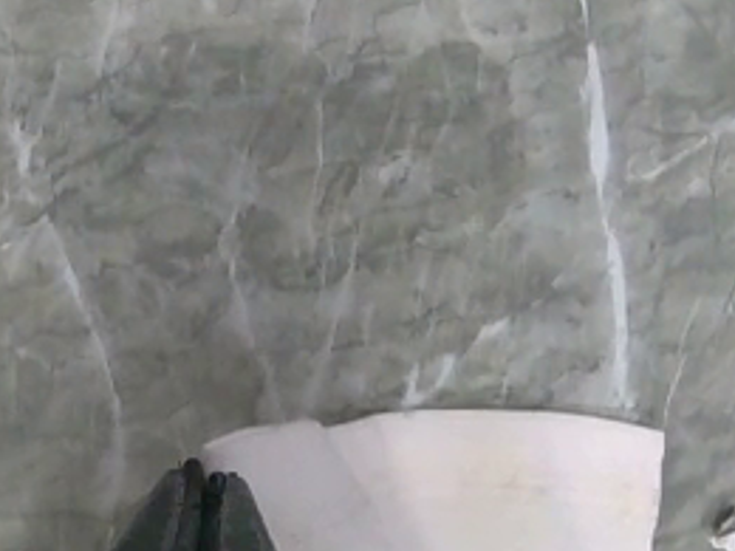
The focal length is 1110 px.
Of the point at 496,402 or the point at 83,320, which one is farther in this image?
the point at 496,402

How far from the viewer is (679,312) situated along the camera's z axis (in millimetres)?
279

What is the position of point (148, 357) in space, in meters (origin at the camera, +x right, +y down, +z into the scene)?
(-0.048, 0.018, 0.236)

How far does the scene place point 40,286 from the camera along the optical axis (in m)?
0.23

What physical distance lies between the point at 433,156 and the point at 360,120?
19 millimetres

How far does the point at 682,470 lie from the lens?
0.927 ft

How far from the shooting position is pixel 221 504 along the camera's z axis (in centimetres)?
12.6

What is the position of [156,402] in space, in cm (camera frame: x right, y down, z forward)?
(-4.6, 2.8, 23.7)

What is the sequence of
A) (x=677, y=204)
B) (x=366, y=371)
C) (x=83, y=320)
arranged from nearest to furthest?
1. (x=83, y=320)
2. (x=366, y=371)
3. (x=677, y=204)

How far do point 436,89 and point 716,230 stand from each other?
0.08 m

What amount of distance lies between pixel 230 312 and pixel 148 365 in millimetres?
21

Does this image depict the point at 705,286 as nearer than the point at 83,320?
No

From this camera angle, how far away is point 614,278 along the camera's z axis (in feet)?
0.89

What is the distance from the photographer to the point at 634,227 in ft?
0.89

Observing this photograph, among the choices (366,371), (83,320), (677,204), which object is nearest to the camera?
(83,320)

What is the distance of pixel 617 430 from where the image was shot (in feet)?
0.90

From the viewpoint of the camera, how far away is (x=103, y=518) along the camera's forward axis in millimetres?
235

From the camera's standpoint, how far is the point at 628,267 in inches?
10.74

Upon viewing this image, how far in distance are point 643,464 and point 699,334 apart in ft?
0.11

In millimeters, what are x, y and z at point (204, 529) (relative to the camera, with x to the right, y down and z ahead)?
(-18, 28, 119)

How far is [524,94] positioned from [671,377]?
79 millimetres

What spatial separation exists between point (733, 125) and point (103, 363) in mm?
161

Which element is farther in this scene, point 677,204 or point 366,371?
point 677,204
